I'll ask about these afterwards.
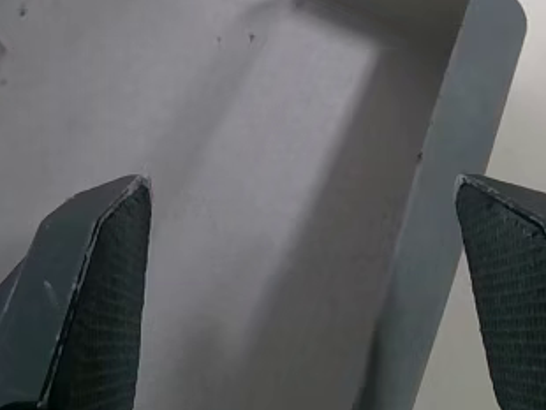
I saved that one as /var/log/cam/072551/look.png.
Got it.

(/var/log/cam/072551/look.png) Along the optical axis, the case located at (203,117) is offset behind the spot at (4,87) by 3.2 centimetres.
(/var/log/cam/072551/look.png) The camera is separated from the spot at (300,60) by 18.2 centimetres.
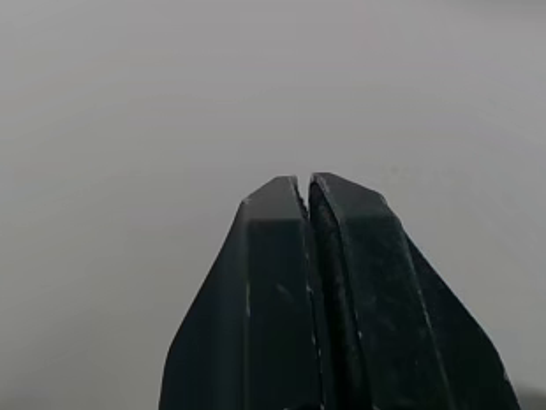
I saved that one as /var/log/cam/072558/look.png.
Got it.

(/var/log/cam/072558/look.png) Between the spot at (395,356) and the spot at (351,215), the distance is 2.0 centimetres.
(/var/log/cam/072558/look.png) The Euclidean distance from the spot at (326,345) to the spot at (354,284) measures 0.7 centimetres.
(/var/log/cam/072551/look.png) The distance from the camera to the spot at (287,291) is 15.3 centimetres.
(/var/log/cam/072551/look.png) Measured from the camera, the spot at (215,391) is 13.9 centimetres away.
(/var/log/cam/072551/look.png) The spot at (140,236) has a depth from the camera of 9.9 centimetres.
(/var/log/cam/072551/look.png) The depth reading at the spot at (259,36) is 18.5 centimetres.
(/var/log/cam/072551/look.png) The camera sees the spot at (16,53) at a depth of 14.2 centimetres.
